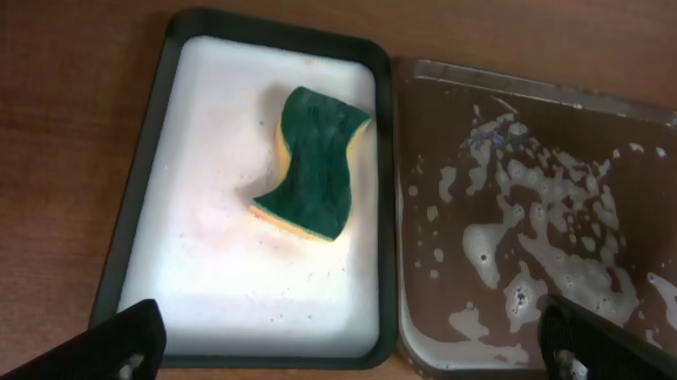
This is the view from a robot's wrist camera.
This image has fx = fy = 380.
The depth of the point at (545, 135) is 40.4 centimetres.
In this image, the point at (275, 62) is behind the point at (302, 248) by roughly 5.7 centimetres.
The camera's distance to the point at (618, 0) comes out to 54.8 centimetres.
